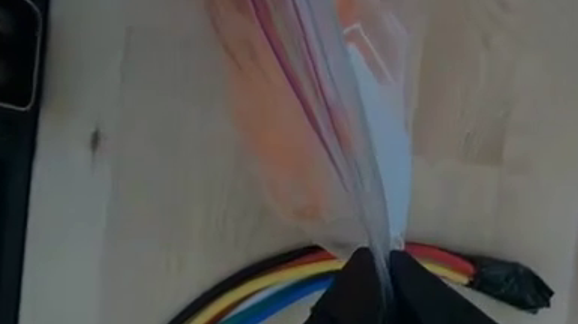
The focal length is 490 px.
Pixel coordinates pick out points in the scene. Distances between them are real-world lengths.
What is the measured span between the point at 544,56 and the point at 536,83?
0.013m

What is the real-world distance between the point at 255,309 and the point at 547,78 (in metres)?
0.170

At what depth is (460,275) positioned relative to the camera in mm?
205

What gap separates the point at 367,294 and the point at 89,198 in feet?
0.563

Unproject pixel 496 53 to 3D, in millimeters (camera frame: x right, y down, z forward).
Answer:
(95, -50, 218)

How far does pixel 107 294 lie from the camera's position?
217mm

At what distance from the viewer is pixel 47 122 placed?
0.709ft

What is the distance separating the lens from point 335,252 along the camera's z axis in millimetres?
215

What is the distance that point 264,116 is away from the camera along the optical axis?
0.215 meters

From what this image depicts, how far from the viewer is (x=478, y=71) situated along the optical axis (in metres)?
0.218

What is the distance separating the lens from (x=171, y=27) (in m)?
0.217

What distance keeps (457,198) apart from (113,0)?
0.573 feet

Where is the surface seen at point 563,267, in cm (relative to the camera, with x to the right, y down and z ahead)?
(13.1, 5.1, 21.9)

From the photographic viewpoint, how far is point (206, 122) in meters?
0.217

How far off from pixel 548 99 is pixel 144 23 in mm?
185

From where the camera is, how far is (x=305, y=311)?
216 millimetres

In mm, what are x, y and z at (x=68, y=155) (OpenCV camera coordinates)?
(-94, -3, 216)

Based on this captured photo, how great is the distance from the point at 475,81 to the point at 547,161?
0.051m
